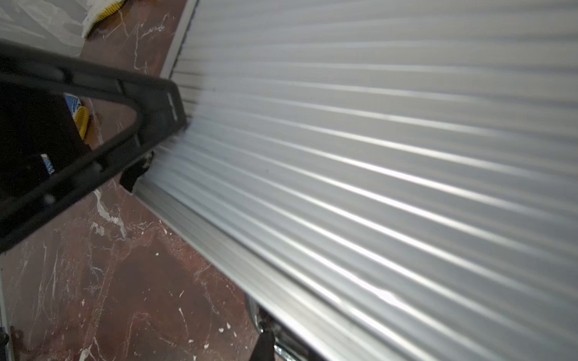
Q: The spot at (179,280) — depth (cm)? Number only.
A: 17.3
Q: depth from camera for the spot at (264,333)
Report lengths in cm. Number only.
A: 8.7
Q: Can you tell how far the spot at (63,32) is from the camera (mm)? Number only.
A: 503
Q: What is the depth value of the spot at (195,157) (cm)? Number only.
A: 8.8
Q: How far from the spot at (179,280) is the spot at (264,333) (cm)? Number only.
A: 10.9
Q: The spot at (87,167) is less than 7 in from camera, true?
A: Yes.
